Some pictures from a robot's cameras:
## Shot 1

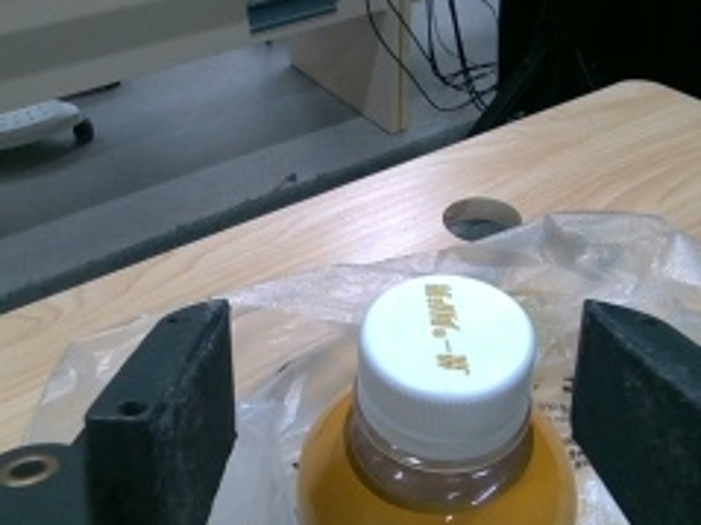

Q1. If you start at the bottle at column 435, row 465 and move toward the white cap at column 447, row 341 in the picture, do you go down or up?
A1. Up.

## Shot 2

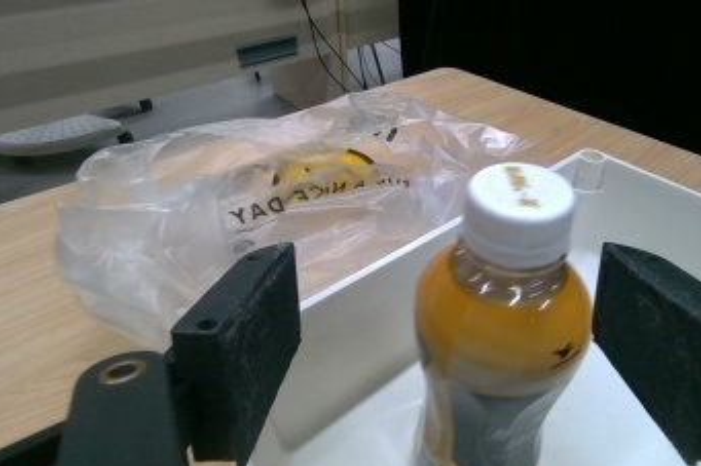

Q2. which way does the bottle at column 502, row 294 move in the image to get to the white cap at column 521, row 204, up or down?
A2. Up.

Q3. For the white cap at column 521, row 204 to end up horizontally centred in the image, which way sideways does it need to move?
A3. Left.

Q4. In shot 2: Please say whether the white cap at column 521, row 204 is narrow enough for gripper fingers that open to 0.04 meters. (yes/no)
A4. Yes.

